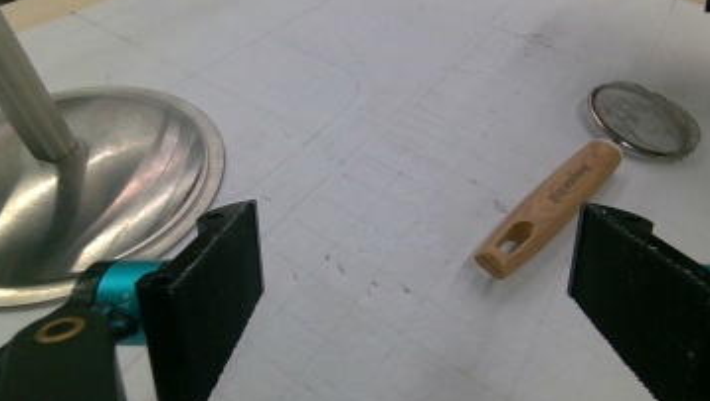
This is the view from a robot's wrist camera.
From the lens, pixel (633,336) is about 7.8 cm away.
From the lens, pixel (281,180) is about 23.1 cm away.
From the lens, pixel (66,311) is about 6.9 cm away.
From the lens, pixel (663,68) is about 33.0 cm away.
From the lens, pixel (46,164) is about 21.2 cm away.
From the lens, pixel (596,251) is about 9.0 cm away.
